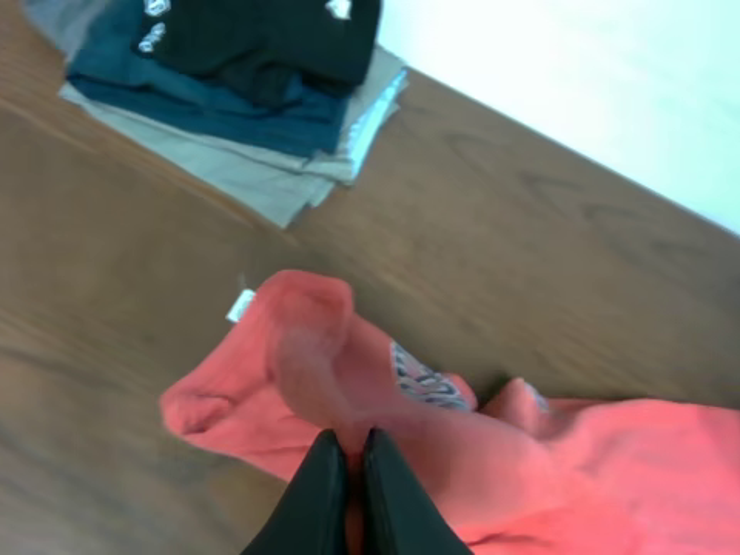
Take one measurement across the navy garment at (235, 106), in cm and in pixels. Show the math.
Actual span ≈ 24.6 cm
Edges: (86, 36), (331, 152)
Apparent span = sqrt((331 - 86)^2 + (152 - 36)^2) = 271 px
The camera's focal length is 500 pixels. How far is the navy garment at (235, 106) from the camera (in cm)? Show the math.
Distance = focal length * actual span / apparent span = 500 * 24.6 / 271 = 45.4 cm
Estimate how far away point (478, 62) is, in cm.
63.4
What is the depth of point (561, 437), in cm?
44.8
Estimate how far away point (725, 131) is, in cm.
60.0
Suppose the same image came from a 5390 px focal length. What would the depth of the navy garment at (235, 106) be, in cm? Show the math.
Distance = focal length * actual span / apparent span = 5390 * 24.6 / 271 = 489.3 cm
